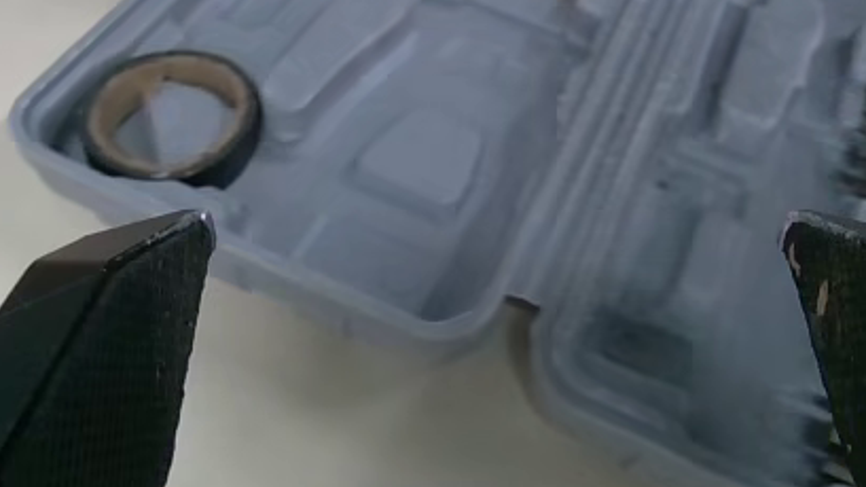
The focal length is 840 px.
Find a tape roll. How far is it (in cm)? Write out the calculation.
Location: (202, 70)
Endpoints: (88, 107), (261, 126)
Apparent size = √((261 - 88)² + (126 - 107)²) = 174 px
Physical size ≈ 4.3 cm
Depth = focal length × physical size / apparent size = 840 × 4.3 / 174 = 20.8 cm
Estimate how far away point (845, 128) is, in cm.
22.5
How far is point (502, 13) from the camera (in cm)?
24.7
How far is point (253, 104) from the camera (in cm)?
21.0
